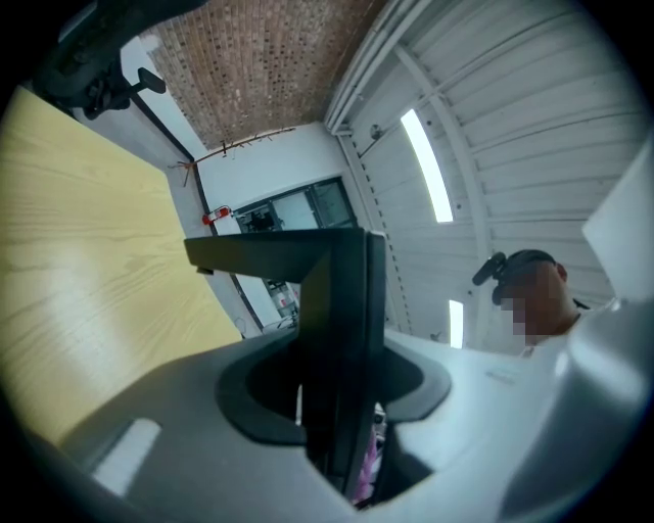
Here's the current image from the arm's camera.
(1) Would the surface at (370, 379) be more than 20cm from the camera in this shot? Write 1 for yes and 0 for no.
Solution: 0
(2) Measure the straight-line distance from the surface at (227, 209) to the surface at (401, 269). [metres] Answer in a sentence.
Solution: The segment joining the surface at (227, 209) and the surface at (401, 269) has a length of 3.119m.
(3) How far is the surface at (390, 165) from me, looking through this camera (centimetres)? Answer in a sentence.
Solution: The z-distance from the camera to the surface at (390, 165) is 202.1cm.
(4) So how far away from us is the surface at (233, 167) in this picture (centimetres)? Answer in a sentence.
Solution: The surface at (233, 167) sits 204.1cm from the camera.
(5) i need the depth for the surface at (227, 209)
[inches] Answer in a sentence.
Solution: The distance from the camera to the surface at (227, 209) is 76.0in.
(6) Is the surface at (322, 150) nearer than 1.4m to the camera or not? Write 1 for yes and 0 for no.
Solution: 0
